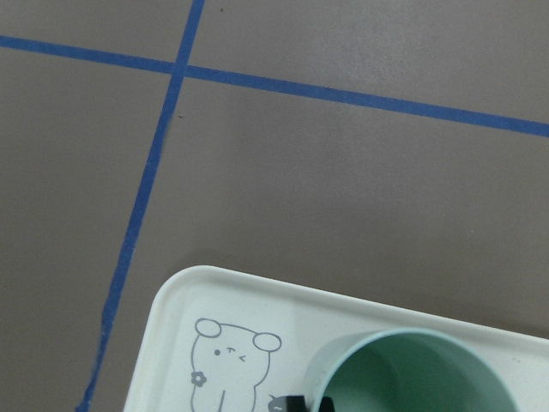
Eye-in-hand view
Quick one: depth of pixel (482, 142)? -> ~0.288 m.
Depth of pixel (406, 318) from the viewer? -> ~0.264 m.
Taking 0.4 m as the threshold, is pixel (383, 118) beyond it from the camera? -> Nope.
